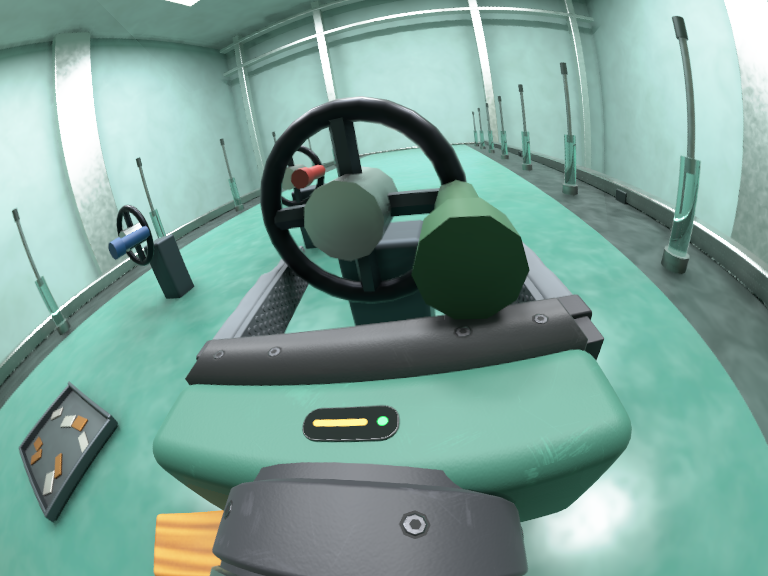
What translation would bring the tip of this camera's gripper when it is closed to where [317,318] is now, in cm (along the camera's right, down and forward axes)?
(-7.6, 5.9, 12.5)

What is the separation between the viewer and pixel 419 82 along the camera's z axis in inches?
112.17

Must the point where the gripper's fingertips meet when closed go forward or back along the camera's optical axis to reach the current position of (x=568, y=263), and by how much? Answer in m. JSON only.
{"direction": "forward", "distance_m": 0.140}

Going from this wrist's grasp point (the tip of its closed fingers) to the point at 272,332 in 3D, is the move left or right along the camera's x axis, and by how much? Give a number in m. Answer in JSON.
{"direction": "left", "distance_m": 0.057}

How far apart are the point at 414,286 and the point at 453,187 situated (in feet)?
0.187

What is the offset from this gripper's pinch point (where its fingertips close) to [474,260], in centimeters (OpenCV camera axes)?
(1.7, 2.0, -12.1)

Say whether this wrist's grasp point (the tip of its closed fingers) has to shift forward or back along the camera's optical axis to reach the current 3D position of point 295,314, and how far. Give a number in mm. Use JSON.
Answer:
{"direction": "forward", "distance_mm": 140}

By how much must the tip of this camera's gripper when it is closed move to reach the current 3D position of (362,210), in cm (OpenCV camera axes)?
(-1.2, -0.5, -7.1)

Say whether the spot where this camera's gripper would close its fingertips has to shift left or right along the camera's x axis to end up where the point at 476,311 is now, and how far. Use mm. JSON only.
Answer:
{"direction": "right", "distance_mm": 20}

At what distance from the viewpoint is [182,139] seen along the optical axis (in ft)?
8.174

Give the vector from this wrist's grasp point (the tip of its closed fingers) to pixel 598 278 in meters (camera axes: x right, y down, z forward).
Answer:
(0.255, 0.014, 0.098)

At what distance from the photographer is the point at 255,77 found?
9.955ft

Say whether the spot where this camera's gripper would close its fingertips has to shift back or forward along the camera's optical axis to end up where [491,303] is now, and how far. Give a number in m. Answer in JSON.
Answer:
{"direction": "back", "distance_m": 0.116}

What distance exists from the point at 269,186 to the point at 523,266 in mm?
123

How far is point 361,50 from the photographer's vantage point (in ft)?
8.926

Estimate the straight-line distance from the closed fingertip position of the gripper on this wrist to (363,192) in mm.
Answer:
76

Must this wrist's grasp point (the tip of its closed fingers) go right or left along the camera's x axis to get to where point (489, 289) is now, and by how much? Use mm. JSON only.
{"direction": "right", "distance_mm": 22}

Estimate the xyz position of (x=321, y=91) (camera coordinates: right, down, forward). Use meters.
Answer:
(-0.806, -2.535, 3.077)

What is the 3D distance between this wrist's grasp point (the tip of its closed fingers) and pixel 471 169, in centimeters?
108.1

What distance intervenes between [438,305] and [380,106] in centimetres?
8.8
